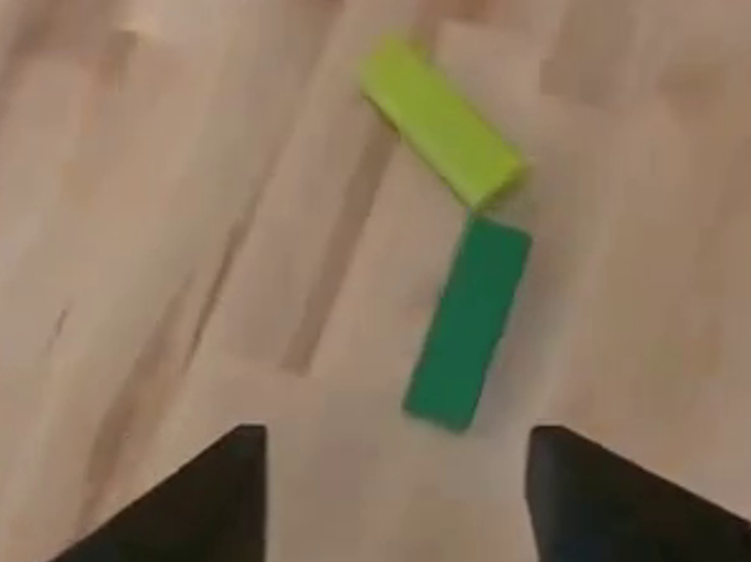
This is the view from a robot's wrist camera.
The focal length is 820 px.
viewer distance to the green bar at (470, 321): 29 cm.
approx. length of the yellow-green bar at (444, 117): 8 cm.
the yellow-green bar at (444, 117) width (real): 3 cm.
